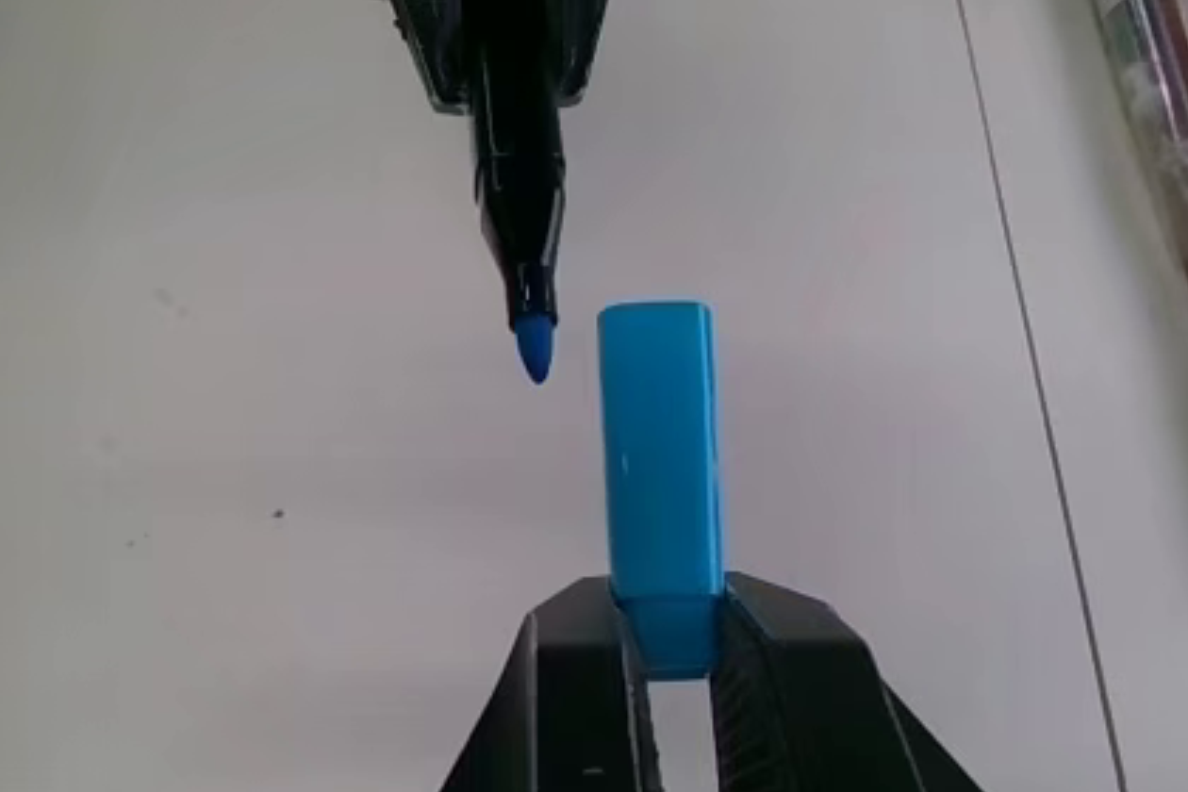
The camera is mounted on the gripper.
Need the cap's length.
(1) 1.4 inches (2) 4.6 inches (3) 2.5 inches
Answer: (1)
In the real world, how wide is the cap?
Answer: 0.4 inches
